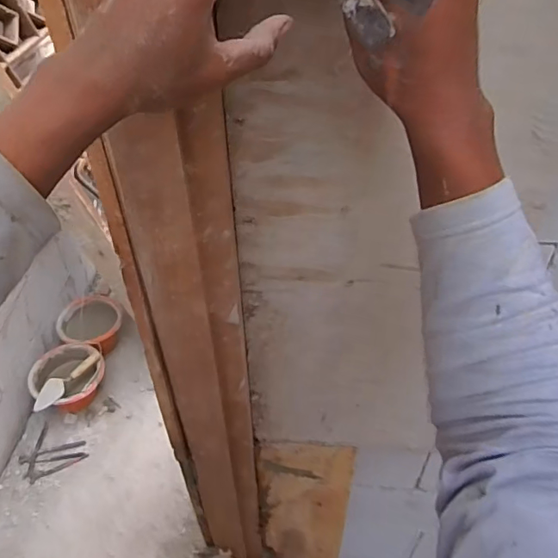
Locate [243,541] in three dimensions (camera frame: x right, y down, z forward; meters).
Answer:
(-0.076, 0.535, 1.006)

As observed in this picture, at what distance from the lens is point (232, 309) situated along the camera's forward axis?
0.58 m

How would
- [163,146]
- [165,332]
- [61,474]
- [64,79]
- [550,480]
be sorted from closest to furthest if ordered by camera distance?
[64,79], [550,480], [163,146], [165,332], [61,474]

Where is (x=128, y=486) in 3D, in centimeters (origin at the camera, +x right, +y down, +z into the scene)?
(-48.8, 66.7, 155.0)

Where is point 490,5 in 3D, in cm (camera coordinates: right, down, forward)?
(16.0, -20.9, 38.2)

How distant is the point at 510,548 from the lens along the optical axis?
27.9 cm

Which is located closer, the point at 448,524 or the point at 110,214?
the point at 448,524

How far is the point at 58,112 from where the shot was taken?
0.27 meters

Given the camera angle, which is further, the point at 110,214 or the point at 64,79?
the point at 110,214

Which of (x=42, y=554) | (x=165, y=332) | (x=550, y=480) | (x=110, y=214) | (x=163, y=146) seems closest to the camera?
(x=550, y=480)

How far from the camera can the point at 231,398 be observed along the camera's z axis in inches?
28.00

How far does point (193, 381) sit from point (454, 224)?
18.33 inches

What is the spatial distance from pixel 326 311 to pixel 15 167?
1.402ft

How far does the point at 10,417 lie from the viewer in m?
1.60

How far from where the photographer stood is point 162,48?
272 mm

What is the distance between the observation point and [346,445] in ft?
2.72

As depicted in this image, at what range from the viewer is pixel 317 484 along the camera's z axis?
3.011 ft

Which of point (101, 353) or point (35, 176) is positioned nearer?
point (35, 176)

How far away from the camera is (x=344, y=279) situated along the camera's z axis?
585 millimetres

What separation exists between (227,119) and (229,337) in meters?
0.28

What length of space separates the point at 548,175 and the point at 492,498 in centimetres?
31.7

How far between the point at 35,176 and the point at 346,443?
0.69 meters

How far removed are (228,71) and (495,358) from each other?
9.65 inches
